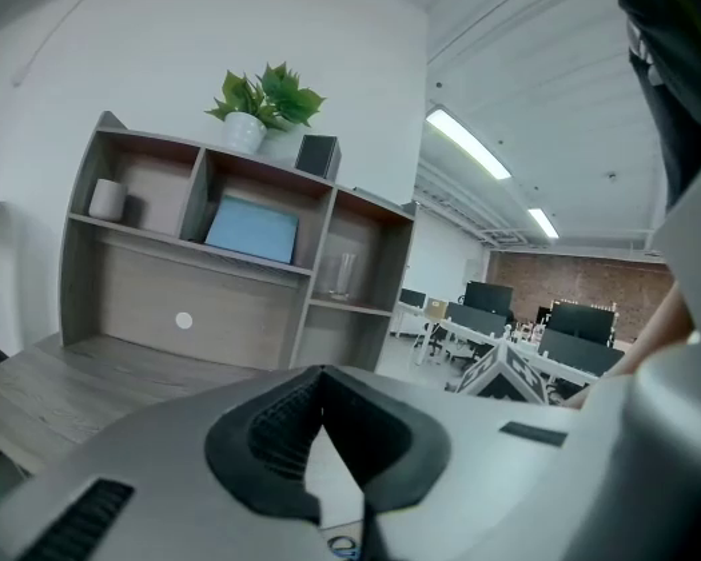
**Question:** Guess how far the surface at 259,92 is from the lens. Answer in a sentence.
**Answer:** The depth of the surface at 259,92 is 32.5 centimetres.

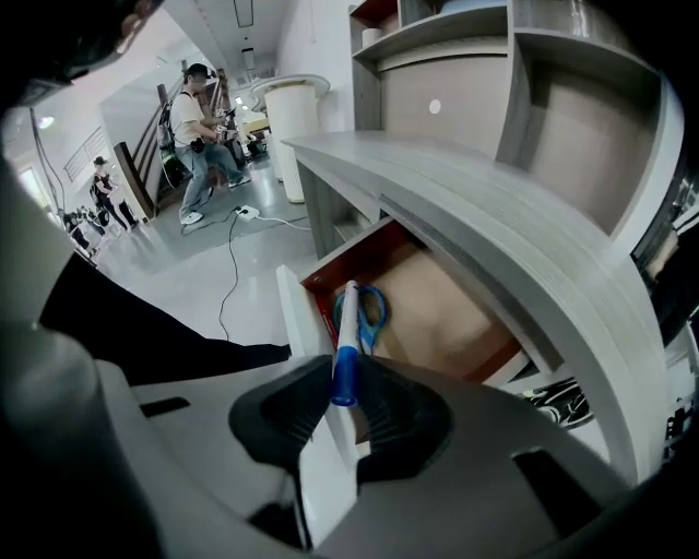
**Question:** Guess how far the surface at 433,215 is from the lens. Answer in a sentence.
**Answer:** The depth of the surface at 433,215 is 6.8 centimetres.

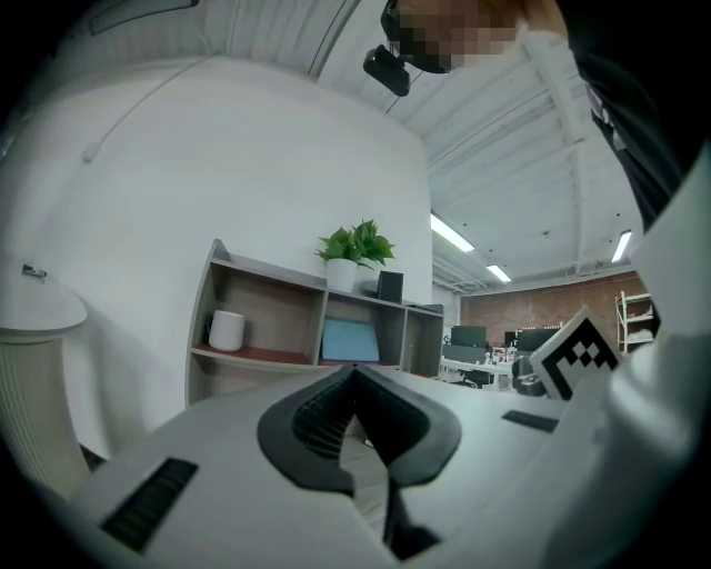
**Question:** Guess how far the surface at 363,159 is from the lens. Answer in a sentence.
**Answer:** The depth of the surface at 363,159 is 78.4 centimetres.

